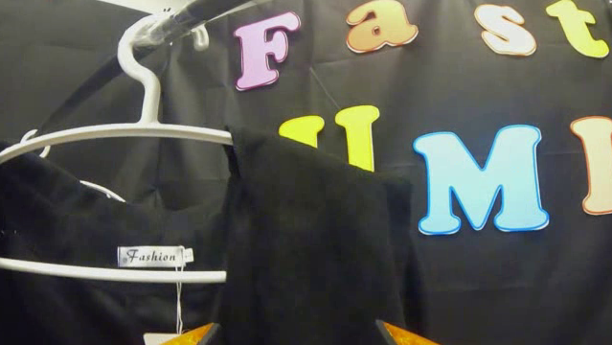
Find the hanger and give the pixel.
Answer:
[113, 131]

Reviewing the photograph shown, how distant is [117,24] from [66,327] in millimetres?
1391

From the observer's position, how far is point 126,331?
14.9 centimetres

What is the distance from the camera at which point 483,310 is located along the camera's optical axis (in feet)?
2.02

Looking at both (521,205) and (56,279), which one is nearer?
(56,279)

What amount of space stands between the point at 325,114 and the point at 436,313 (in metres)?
0.70

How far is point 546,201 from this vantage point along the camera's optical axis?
23.79 inches

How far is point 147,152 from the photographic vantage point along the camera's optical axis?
42.88 inches

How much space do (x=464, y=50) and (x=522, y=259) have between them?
67.4 cm

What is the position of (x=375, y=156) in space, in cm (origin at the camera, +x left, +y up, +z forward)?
(-18.7, 5.0, 80.3)

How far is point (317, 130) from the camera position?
876 mm

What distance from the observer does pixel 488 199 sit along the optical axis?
26.38 inches

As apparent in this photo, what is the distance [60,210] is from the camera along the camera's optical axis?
0.16 metres

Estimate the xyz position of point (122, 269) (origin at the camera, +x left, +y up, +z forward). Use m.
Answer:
(0.117, -0.067, 0.159)

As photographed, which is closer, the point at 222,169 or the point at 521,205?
the point at 521,205

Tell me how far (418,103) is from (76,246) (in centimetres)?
82.3

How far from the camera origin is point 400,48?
825 millimetres

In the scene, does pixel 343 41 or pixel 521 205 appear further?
pixel 343 41
